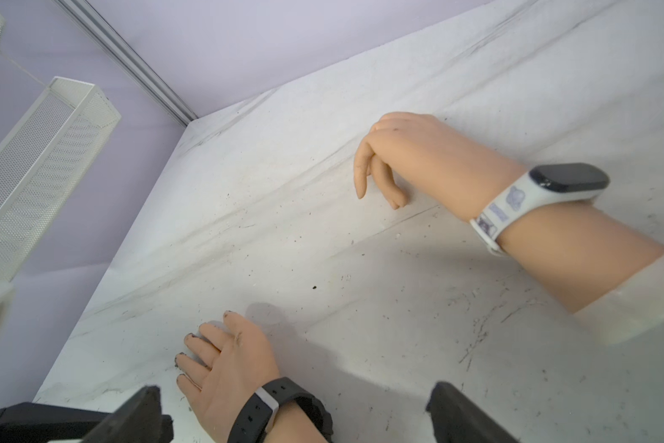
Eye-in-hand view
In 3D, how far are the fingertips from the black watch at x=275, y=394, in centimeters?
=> My estimate: 9.6 centimeters.
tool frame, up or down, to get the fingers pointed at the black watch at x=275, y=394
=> It's down in the gripper's frame.
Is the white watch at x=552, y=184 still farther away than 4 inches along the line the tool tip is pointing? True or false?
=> false
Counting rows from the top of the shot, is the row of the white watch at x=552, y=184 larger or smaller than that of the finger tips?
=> The row number is smaller for the white watch at x=552, y=184.
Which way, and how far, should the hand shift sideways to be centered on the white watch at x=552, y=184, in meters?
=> It's 0.122 meters right.
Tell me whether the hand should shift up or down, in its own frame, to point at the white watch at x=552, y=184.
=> It's up in the gripper's frame.
